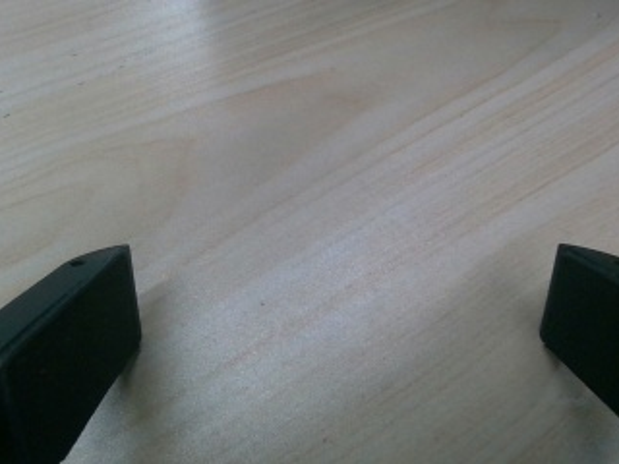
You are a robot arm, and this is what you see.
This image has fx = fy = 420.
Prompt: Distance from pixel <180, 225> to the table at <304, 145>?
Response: 49 millimeters

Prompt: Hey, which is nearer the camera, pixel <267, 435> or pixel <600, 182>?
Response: pixel <267, 435>

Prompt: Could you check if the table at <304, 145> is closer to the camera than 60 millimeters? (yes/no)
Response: no

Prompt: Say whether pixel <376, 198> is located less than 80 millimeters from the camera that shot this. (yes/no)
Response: no

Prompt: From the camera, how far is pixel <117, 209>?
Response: 128 millimeters

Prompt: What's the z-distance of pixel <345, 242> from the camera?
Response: 126 millimeters

